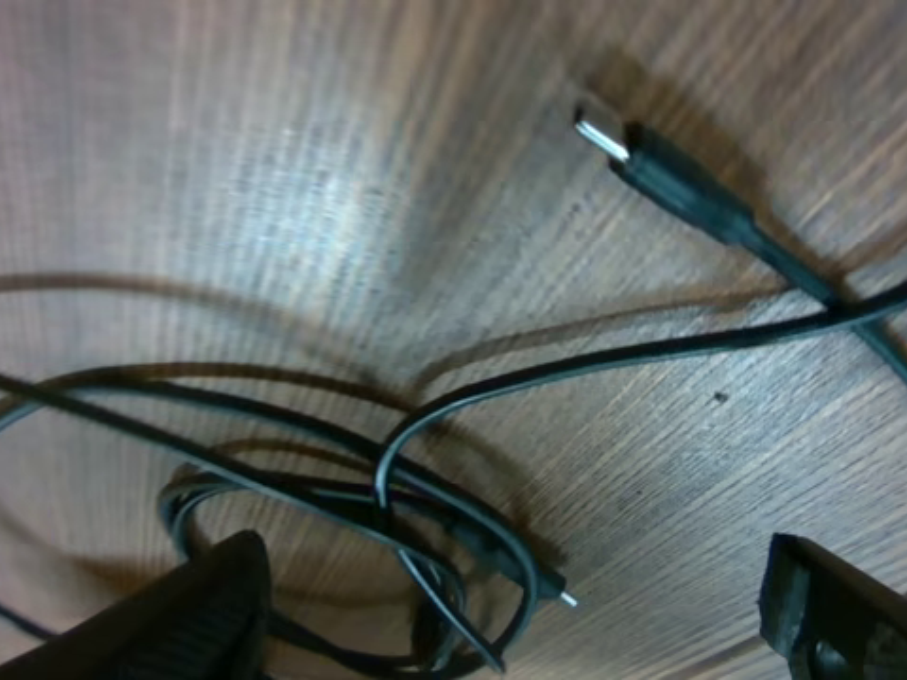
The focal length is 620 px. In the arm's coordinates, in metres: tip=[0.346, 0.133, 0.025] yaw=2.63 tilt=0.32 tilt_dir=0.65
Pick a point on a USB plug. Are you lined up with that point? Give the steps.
USB plug: pixel (616, 138)
Going straight down, the gripper lands at: (549, 396)
Offset right in the image ≈ 0.008 m
Offset up in the image ≈ 0.055 m
Image right, in the arm's axes = (cos(yaw), sin(yaw)) = (cos(2.63), sin(2.63)) = (-0.872, 0.490)
Image up, in the arm's axes = (-sin(yaw), cos(yaw)) = (-0.490, -0.872)
Move = offset right × image right + offset up × image up = 0.008 × (-0.872, 0.490) + 0.055 × (-0.490, -0.872) = (-0.034, -0.044) m
Goal = tip + move = (0.346, 0.133) + (-0.034, -0.044) = (0.312, 0.089) m
Distance to move = √((-0.034)² + (-0.044)²) = 0.056 m
Lined up (within 0.02 m)? 0.056 ≥ 0.02, so no
